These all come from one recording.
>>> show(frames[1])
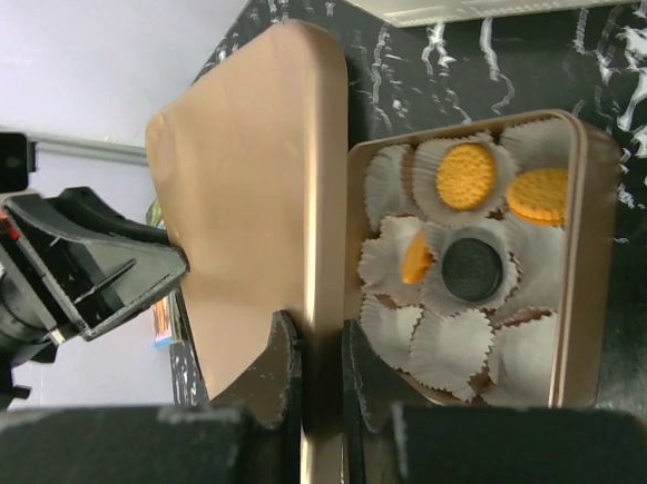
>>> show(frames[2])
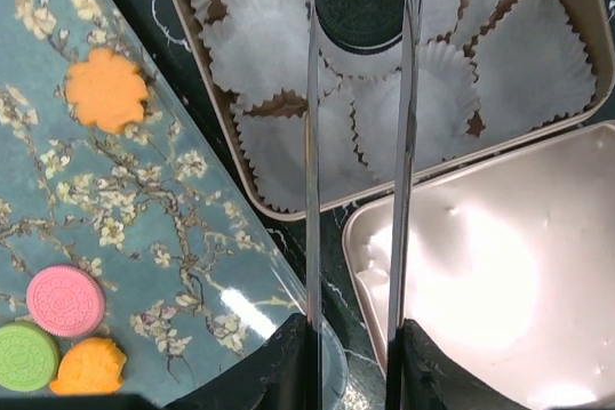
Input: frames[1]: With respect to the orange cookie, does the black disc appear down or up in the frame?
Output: down
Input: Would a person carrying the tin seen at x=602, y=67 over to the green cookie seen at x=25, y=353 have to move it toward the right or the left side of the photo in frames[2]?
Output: left
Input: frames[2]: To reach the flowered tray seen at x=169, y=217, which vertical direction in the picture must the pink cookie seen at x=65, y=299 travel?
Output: up
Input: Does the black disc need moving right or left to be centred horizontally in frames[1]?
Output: left
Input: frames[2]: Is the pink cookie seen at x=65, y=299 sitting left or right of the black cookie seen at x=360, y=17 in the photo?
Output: left
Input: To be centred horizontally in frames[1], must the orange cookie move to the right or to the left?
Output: left
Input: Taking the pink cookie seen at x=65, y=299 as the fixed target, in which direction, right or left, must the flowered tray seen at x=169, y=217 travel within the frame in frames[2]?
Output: left
